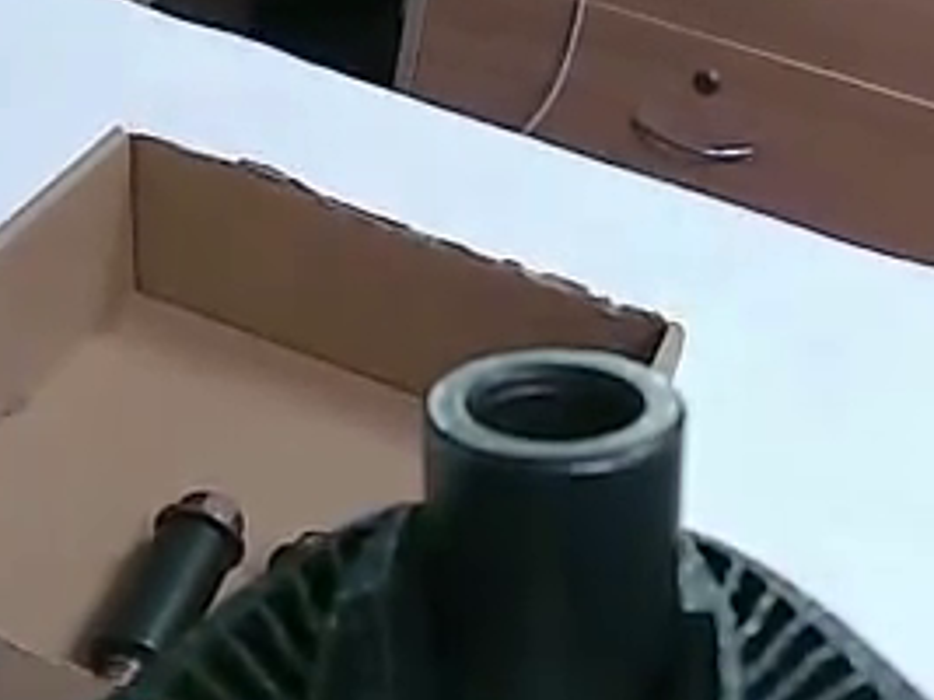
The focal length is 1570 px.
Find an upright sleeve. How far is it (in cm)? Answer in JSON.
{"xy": [554, 509], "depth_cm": 12.8}
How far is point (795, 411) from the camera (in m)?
0.48
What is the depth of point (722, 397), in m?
0.48
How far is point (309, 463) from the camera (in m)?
0.41
